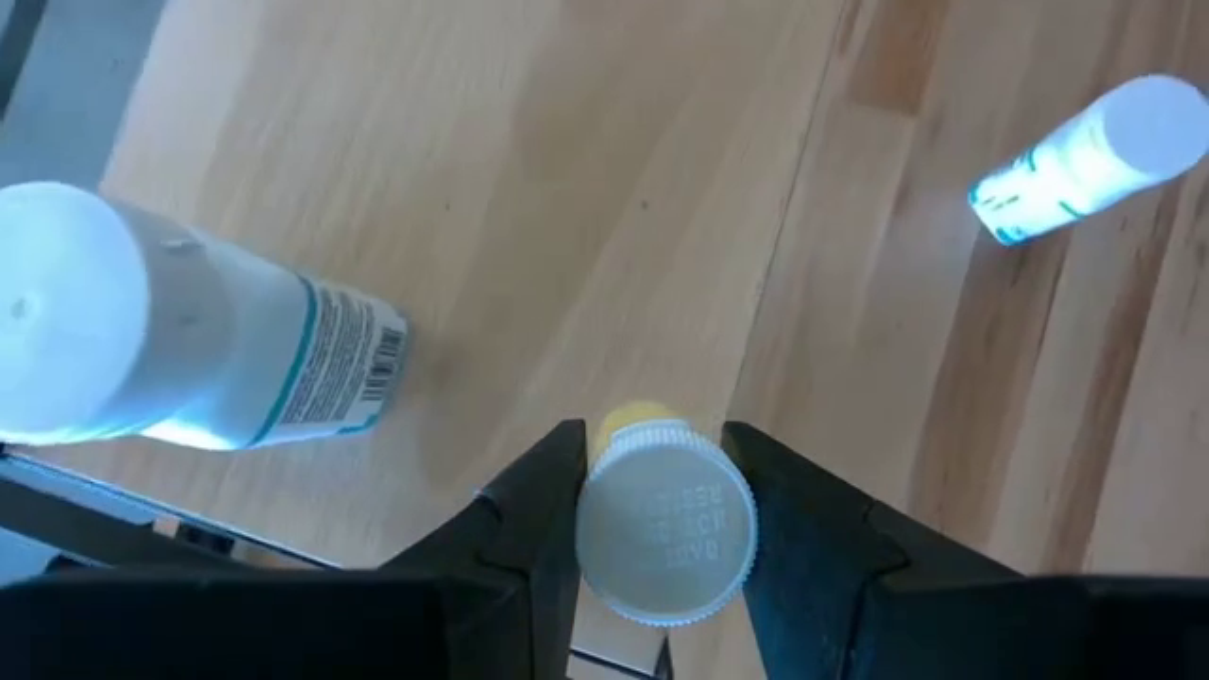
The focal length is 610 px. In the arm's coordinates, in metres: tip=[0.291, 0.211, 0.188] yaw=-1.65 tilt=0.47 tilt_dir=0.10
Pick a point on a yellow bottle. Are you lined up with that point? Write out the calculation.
Yellow bottle: at (660, 520)
Where the gripper would land: (665, 452)
Gap right in the image ≈ 0.000 m
Gap up in the image ≈ -0.007 m
Image right, in the arm's axes = (cos(yaw), sin(yaw)) = (cos(-1.65), sin(-1.65)) = (-0.079, -0.997)
Image up, in the arm's axes = (-sin(yaw), cos(yaw)) = (0.997, -0.079)
Move = gap right · image right + gap up · image up = 0.000 · (-0.079, -0.997) + (-0.007) · (0.997, -0.079) = (-0.007, 0.001) m
Target = tip + move = (0.291, 0.211) + (-0.007, 0.001) = (0.284, 0.212) m
Distance to move = √((-0.007)² + 0.001²) = 0.007 m
Lined up (within 0.02 m)? 0.007 < 0.02, so yes
